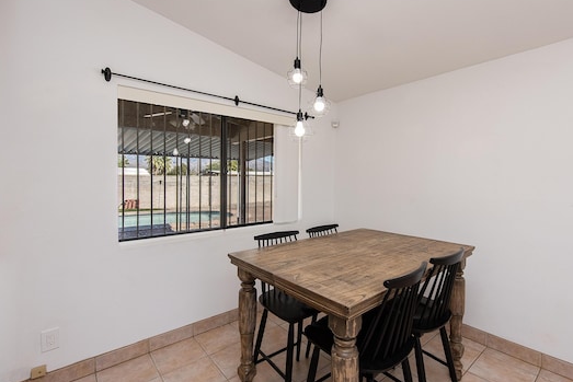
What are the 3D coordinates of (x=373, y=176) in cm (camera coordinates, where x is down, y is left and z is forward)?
(-17, -100, 316)

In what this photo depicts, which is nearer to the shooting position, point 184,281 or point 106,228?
point 106,228

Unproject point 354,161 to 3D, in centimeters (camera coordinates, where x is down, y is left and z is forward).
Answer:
(-37, -84, 338)

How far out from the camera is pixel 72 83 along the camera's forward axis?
1.93m

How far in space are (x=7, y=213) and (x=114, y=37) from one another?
4.49 ft

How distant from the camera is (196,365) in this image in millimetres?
2168

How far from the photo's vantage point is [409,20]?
1.95 m

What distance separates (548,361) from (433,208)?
1341 mm

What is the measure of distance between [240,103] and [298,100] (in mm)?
768

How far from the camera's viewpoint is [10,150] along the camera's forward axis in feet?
5.77

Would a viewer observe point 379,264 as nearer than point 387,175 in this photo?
Yes

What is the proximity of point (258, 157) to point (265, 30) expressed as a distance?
4.17ft

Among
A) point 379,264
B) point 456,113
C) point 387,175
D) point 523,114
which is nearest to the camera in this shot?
point 379,264

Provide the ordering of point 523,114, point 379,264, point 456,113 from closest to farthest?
1. point 379,264
2. point 523,114
3. point 456,113

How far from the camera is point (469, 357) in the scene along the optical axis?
7.19 ft

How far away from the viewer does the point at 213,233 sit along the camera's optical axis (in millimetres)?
2654

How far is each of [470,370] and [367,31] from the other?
267 cm

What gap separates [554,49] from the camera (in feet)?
6.29

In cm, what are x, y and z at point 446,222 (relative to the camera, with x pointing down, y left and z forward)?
(29, -148, 254)

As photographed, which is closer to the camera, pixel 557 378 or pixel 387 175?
pixel 557 378

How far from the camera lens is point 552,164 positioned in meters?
1.95

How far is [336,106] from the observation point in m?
3.59

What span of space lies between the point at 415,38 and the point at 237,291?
2.70 m
